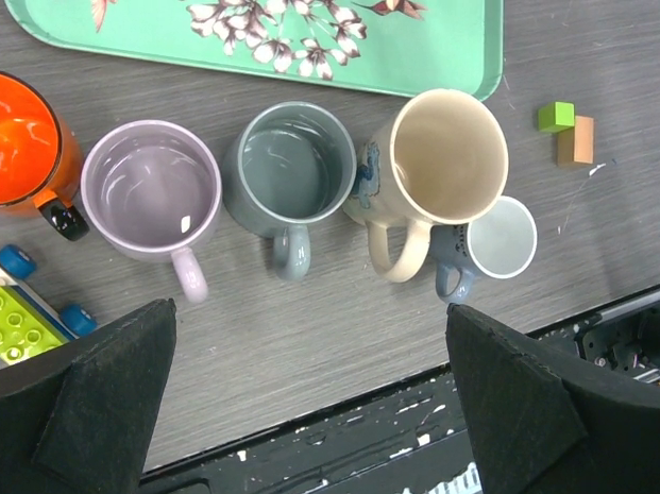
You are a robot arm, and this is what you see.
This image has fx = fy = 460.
closest to fingertips? the green tray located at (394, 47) / the grey-blue textured mug located at (488, 247)
Reply in plain English. The grey-blue textured mug sits closer.
